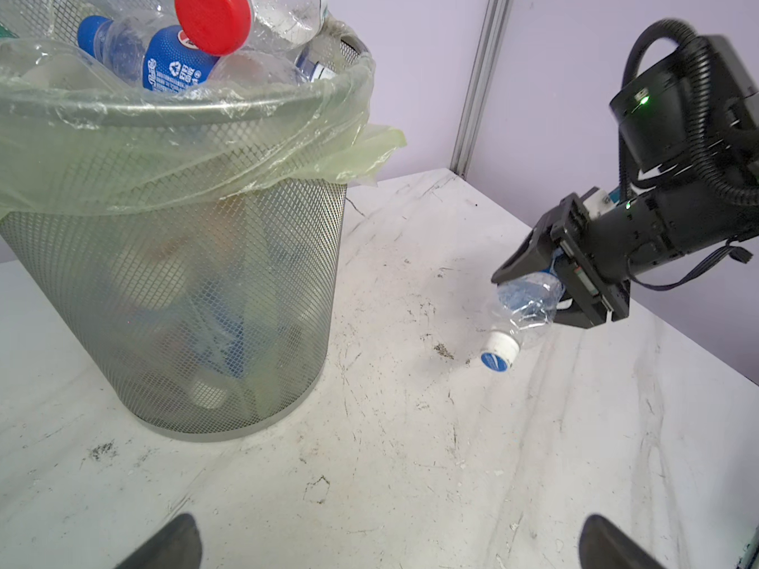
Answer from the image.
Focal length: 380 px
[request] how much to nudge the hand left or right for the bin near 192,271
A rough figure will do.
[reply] left: 12 cm
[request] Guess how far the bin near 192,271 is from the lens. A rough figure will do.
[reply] ~22 cm
